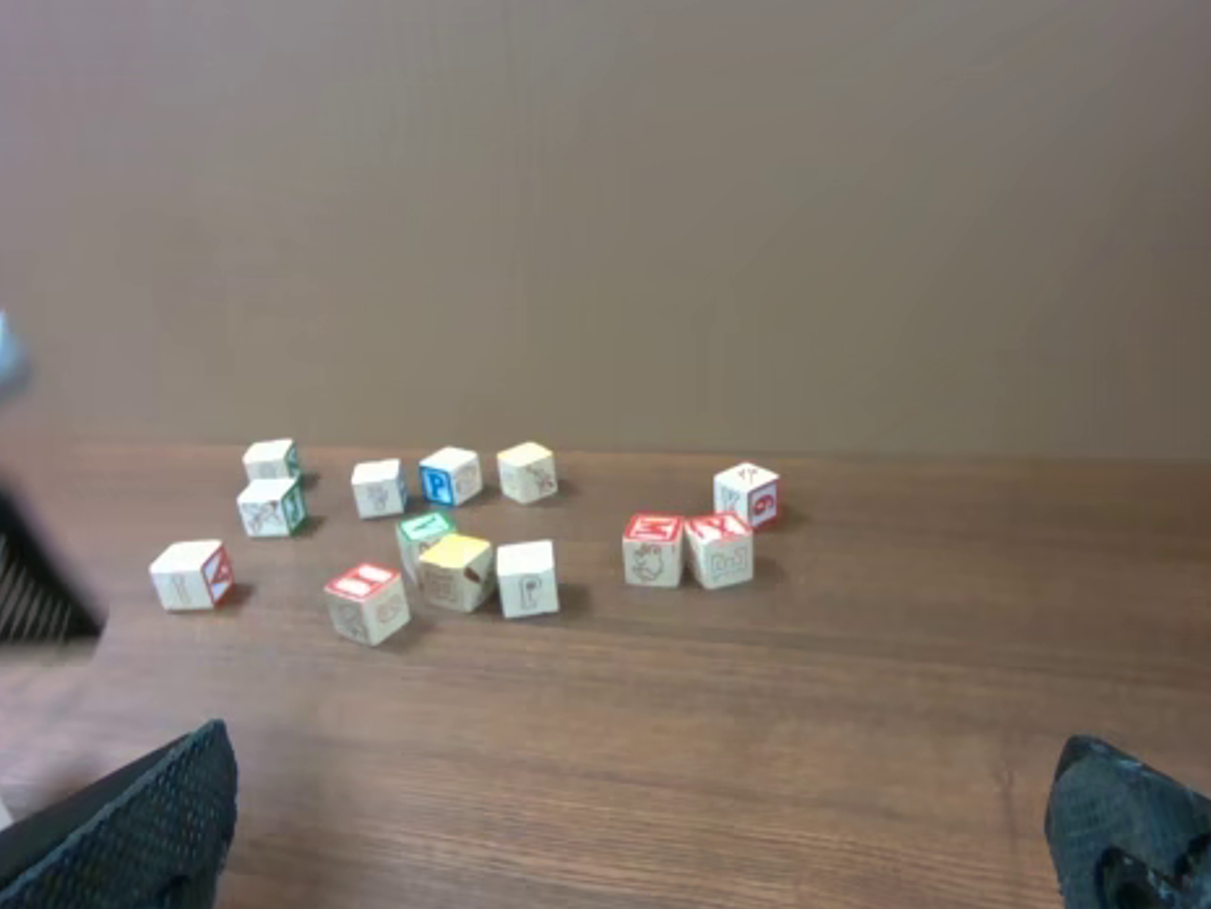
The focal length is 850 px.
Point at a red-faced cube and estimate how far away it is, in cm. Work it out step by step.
Position in the image: (365, 589)
Opposite edges: (335, 621), (402, 587)
Size in pixels = √((402 - 335)² + (621 - 587)²) = 75 px
Actual size ≈ 4.0 cm
Depth = focal length × actual size / size in pixels = 850 × 4.0 / 75 = 45.3 cm
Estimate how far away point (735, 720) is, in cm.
37.4
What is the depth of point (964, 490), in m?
0.558
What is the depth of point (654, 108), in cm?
54.8
